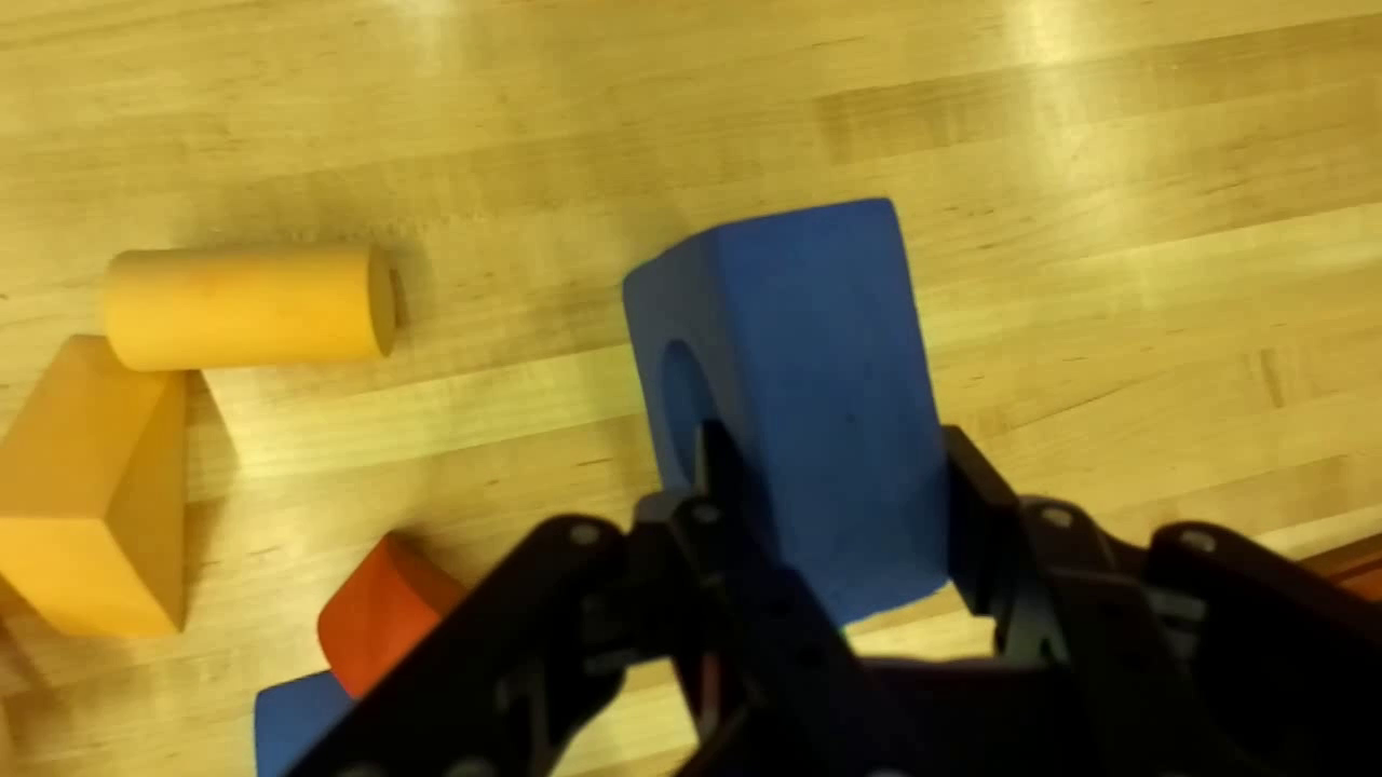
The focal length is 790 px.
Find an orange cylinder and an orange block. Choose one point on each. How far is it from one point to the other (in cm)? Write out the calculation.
Orange cylinder: at (238, 305), depth ≈ 23.6 cm
Orange block: at (395, 597), depth ≈ 25.5 cm
Offset in the image plane ≈ 10.0 cm
Depth offset = 25.5 - 23.6 = 1.9 cm
Total distance = √(offset in the image plane² + depth offset²) = √(10.0² + 1.9²) = 10.2 cm
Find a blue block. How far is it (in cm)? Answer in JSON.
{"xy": [770, 309], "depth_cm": 14.1}
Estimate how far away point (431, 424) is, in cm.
28.4
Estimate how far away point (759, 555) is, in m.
0.113
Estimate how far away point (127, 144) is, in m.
0.264
